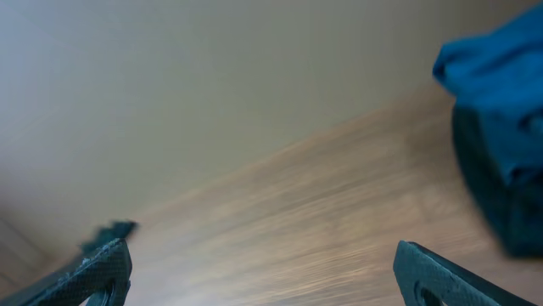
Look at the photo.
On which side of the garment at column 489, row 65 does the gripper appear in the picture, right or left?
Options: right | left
left
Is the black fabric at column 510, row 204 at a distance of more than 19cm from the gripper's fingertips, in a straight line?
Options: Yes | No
Yes
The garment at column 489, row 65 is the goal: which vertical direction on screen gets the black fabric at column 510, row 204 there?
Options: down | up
up
